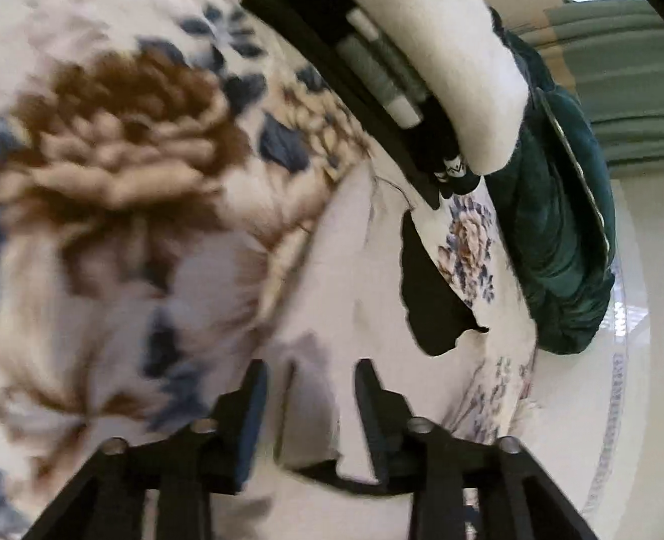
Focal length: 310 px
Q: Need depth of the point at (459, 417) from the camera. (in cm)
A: I'd estimate 39.2 centimetres.
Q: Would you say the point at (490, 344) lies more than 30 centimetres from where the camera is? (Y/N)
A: Y
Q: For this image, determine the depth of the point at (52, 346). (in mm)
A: Looks like 95 millimetres.
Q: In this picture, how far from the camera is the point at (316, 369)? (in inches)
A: Around 8.3 inches.
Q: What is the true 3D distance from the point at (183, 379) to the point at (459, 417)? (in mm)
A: Around 400 millimetres, point to point.
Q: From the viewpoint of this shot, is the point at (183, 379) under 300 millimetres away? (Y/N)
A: Y
